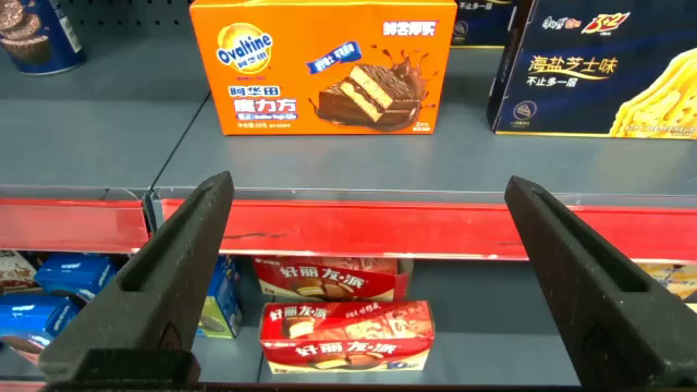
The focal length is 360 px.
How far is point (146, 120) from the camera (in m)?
0.319
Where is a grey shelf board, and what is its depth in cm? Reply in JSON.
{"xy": [95, 120], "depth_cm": 32.0}
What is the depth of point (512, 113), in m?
0.280
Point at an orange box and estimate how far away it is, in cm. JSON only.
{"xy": [325, 66], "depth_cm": 25.4}
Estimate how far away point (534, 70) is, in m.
0.256
